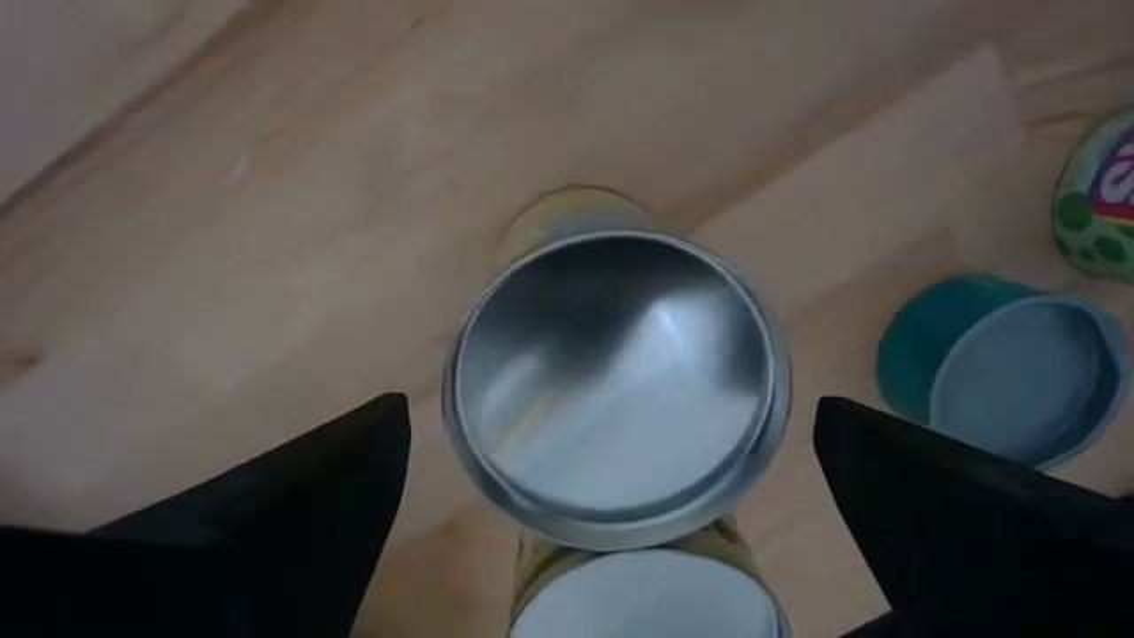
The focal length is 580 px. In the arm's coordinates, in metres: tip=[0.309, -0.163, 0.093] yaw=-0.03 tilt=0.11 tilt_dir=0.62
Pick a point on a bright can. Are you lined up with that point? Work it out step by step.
Bright can: pixel (615, 362)
Going straight down, the gripper lands at: (615, 403)
Error right in the picture ≈ 0.000 m
Error up in the picture ≈ 0.009 m
Picture right, in the arm's axes = (cos(yaw), sin(yaw)) = (cos(-0.03), sin(-0.03)) = (1.000, -0.030)
Picture up, in the arm's axes = (-sin(yaw), cos(yaw)) = (0.030, 1.000)
Move = error right · picture right + error up · picture up = 0.000 · (1.000, -0.030) + 0.009 · (0.030, 1.000) = (0.000, 0.009) m
New position = tip + move = (0.309, -0.163) + (0.000, 0.009) = (0.309, -0.154) m
Distance to move = √(0.000² + 0.009²) = 0.009 m
Lined up (within 0.02 m)? 0.009 < 0.02, so yes
